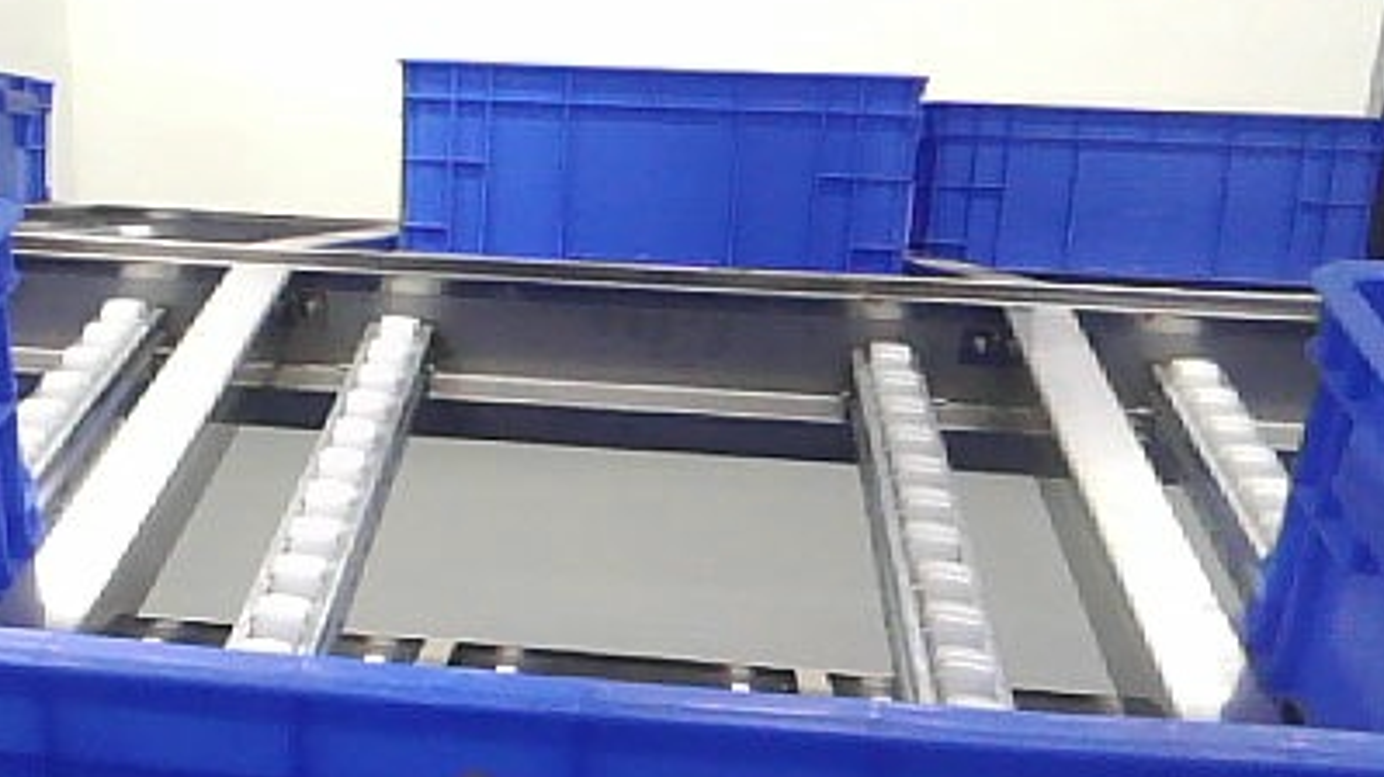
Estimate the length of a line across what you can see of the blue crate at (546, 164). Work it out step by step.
Real size ~ 38.2 cm
Edge pixels: (407, 159), (910, 175)
Size in the image = sqrt((910 - 407)**2 + (175 - 159)**2) = 503 px
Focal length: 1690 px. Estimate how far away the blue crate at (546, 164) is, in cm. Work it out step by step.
Distance from the camera = focal length * real size / size in the image = 1690 * 38.2 / 503 = 128.3 cm
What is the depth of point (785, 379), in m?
1.00
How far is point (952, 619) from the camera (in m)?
0.71
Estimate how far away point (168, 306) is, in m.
1.02
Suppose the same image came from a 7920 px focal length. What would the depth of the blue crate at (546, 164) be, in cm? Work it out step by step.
Distance from the camera = focal length * real size / size in the image = 7920 * 38.2 / 503 = 601.5 cm
